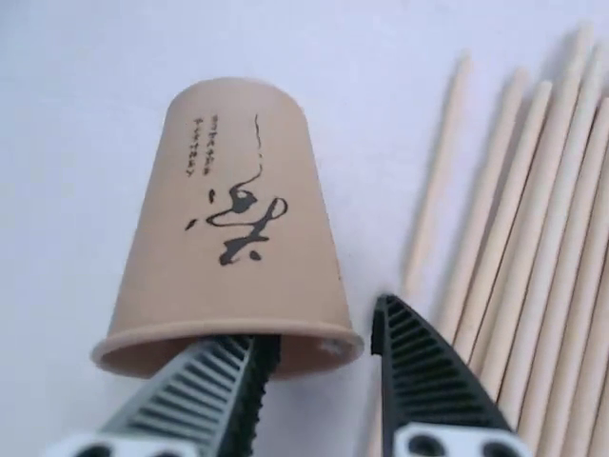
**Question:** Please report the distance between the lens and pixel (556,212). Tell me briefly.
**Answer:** Judging by eye, pixel (556,212) is 140 mm from the camera.

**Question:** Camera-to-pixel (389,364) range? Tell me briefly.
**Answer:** The range from the camera to pixel (389,364) is 101 mm.

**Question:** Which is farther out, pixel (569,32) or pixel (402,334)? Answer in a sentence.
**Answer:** Ranking pixel (569,32) and pixel (402,334) by depth, the farther comes out as pixel (569,32).

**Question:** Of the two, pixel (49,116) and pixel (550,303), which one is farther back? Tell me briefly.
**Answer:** For pixel (49,116) versus pixel (550,303), the deeper object is pixel (49,116).

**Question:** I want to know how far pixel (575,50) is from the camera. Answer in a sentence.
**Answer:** In this image, the depth of pixel (575,50) is roughly 155 mm.

